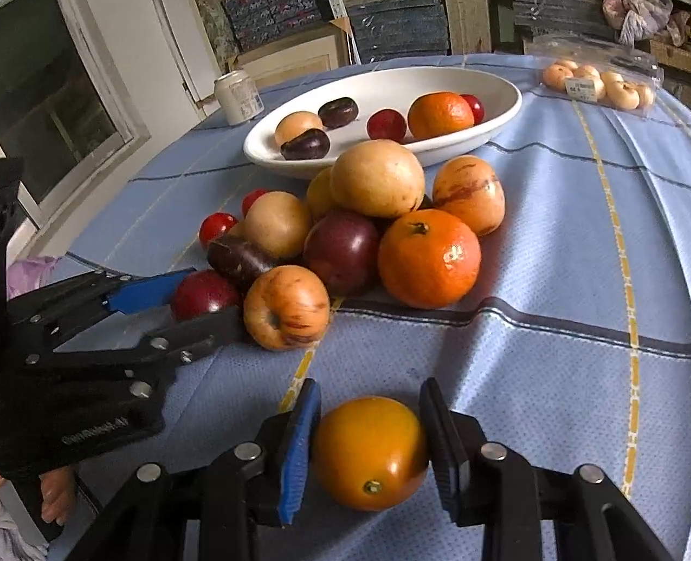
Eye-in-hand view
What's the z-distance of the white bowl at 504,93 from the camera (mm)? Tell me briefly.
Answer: The distance between the lens and the white bowl at 504,93 is 245 millimetres.
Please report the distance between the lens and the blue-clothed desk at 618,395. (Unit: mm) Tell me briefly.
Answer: In this image, the depth of the blue-clothed desk at 618,395 is roughly 93 millimetres.
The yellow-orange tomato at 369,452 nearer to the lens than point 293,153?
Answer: yes
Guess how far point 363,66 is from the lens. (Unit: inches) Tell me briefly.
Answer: Point 363,66 has a depth from the camera of 21.5 inches.
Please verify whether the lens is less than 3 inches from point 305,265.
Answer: no
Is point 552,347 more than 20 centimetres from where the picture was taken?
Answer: no
